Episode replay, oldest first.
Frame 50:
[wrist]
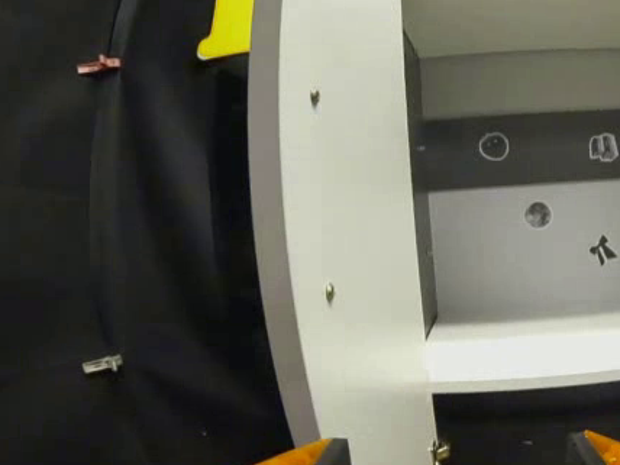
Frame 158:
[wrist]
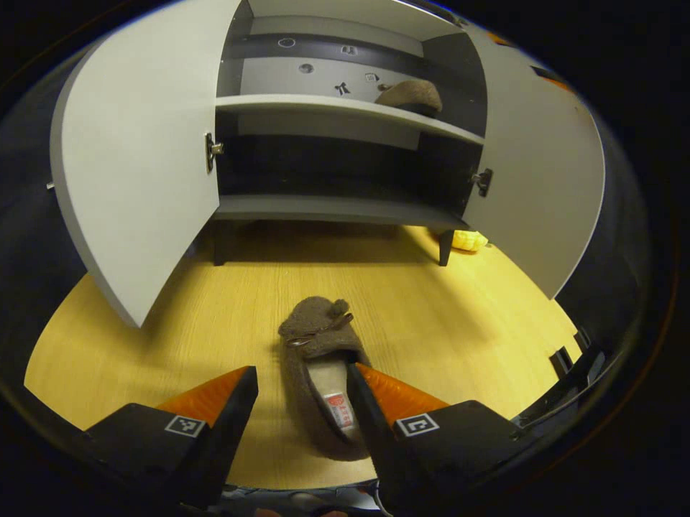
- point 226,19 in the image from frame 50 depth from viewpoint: 96.7 cm
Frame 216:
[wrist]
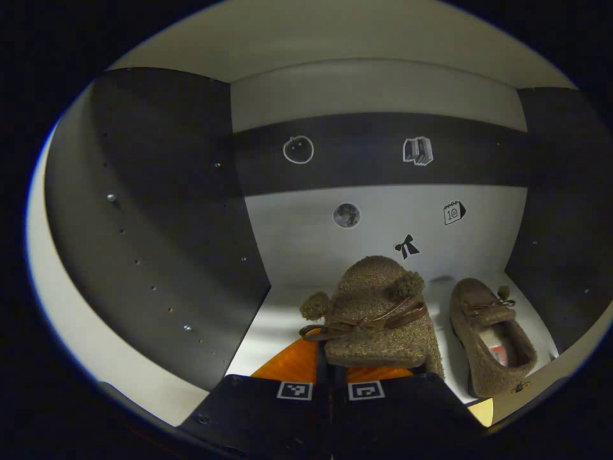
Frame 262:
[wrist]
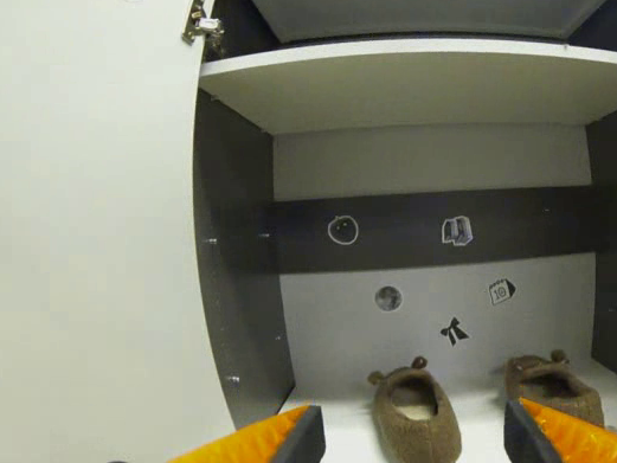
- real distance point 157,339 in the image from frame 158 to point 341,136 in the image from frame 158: 64.2 cm
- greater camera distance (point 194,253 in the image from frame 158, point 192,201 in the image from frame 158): point 194,253 in the image from frame 158
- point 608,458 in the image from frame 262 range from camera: 6.4 cm
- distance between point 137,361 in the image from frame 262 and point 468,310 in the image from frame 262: 45.5 cm
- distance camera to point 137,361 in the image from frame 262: 21.4 cm
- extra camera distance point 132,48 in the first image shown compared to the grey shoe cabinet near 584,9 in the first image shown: 56.7 cm
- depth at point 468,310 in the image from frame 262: 50.7 cm
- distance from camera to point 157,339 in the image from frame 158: 21.8 cm
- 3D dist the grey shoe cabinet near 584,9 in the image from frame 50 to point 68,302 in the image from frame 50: 103.3 cm
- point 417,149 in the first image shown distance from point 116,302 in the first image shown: 74.0 cm
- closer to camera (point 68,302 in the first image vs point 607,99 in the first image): point 607,99 in the first image
